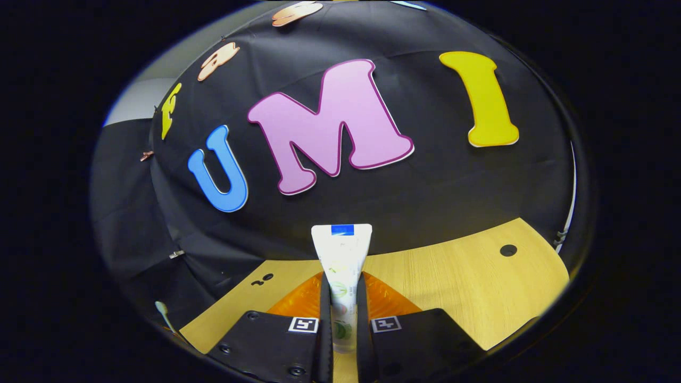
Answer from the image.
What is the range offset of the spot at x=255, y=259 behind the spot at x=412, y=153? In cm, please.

34.9

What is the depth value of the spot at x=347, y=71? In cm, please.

29.9

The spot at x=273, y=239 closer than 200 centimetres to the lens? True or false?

True.

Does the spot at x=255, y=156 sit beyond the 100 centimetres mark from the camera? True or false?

False.

